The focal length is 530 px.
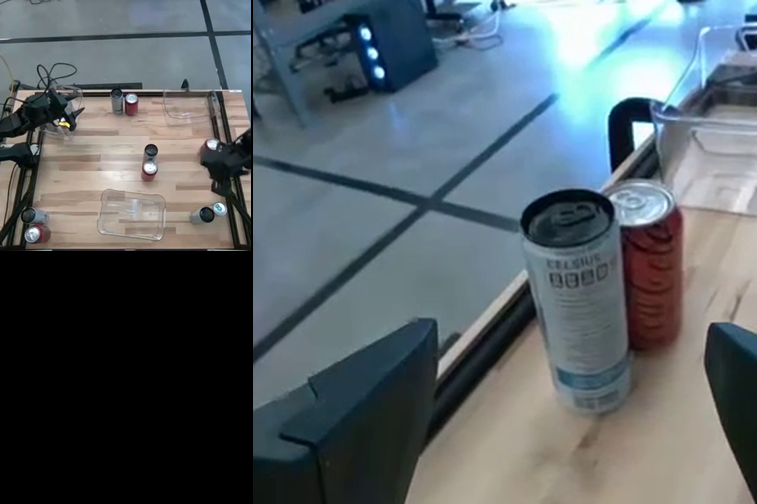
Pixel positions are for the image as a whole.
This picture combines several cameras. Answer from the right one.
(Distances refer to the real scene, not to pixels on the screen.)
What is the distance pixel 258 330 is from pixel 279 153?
4.679 feet

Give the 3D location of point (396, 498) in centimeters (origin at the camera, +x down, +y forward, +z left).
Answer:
(4.0, 8.4, 1.7)

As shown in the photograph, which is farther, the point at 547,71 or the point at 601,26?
the point at 601,26

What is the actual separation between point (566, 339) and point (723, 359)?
0.228m

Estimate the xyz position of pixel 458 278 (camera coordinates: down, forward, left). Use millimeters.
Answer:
(90, 1830, 160)

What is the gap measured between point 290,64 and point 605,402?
317.1 cm

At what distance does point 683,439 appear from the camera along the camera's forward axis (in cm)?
34.2

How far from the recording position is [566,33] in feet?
11.757

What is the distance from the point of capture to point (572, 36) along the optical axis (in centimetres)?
350.1

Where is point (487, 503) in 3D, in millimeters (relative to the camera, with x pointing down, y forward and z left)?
(162, 337, 11)

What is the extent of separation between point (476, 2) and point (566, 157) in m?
2.551

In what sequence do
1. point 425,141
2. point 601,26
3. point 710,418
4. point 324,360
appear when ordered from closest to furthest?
point 710,418 → point 324,360 → point 425,141 → point 601,26

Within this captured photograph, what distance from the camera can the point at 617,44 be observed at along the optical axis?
10.682 ft

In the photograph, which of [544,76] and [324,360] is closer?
[324,360]

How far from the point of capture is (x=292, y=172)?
2.722 meters

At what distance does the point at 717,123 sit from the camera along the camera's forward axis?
17.81 inches

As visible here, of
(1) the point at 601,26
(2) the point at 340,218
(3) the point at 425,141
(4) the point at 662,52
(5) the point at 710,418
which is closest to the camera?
(5) the point at 710,418

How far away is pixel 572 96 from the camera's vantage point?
9.164 feet

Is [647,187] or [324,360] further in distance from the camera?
[324,360]

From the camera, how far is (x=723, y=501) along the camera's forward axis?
0.306 m

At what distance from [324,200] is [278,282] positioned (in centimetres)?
55.3

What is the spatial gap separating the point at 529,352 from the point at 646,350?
93 mm

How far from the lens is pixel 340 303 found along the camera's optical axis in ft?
6.047
